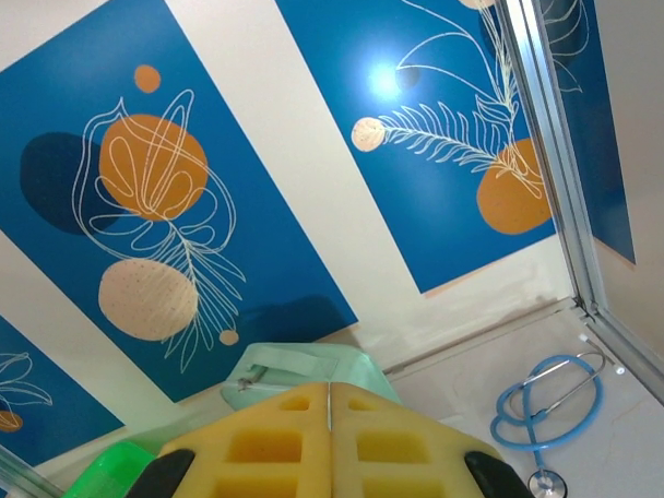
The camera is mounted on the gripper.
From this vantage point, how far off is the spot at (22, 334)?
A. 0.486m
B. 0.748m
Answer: B
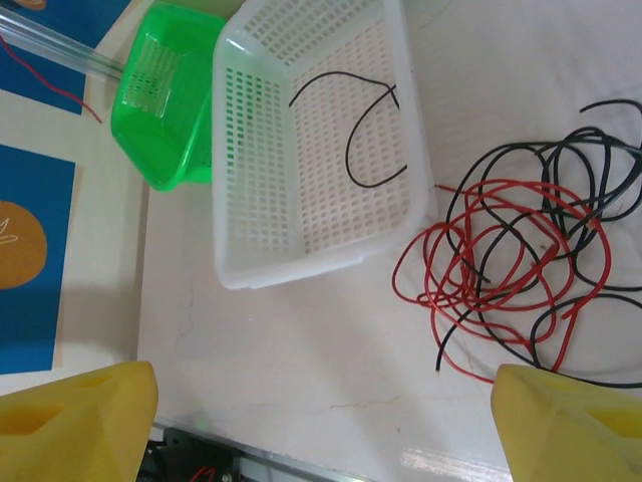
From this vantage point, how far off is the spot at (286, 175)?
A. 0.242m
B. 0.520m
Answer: B
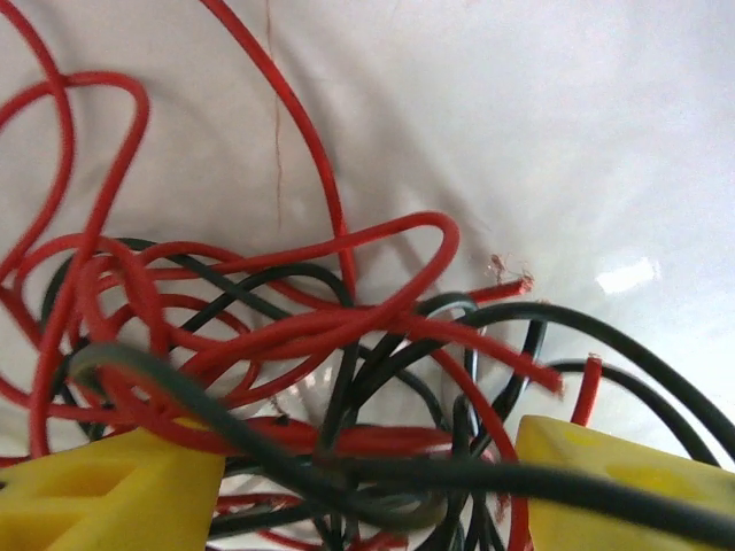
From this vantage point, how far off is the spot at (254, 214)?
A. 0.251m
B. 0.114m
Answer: B
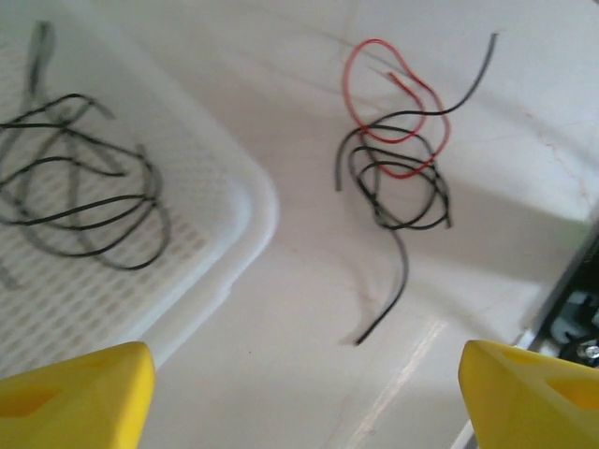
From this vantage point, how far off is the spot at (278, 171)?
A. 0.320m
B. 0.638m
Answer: A
